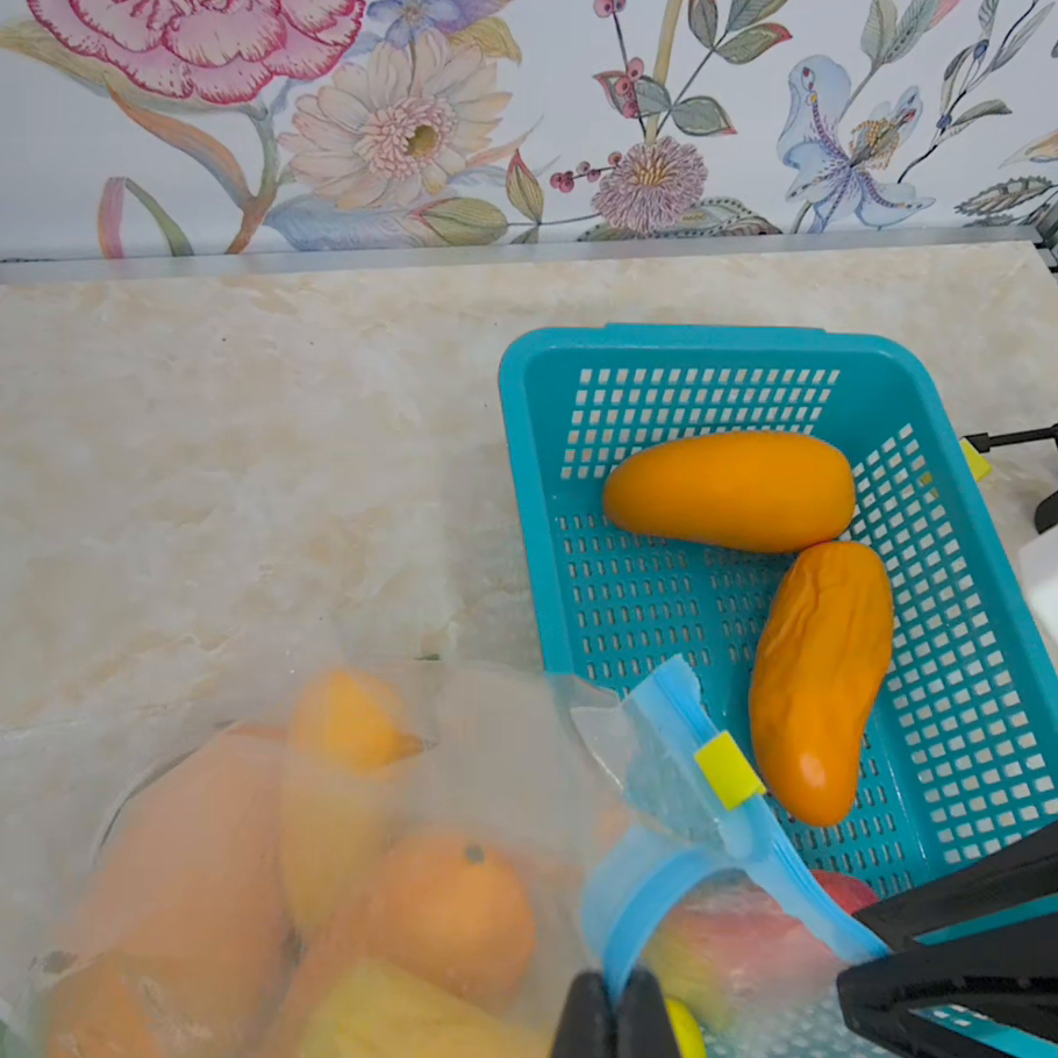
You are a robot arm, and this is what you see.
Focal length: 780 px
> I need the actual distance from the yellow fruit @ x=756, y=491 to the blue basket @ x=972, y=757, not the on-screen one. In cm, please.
18.1
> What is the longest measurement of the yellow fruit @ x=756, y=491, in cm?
14.6
